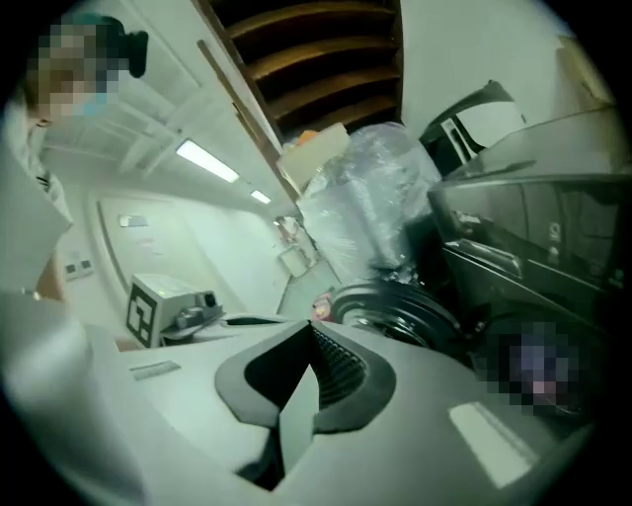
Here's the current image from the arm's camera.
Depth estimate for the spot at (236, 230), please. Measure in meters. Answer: About 2.47 meters from the camera.
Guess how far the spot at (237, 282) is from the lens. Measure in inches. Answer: Roughly 70 inches.
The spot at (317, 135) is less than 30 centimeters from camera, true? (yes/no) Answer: no
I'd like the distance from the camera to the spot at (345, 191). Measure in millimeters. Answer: Roughly 414 millimeters from the viewpoint.
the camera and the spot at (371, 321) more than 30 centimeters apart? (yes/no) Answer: yes
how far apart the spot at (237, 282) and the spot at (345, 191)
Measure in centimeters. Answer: Best guess: 184 centimeters.
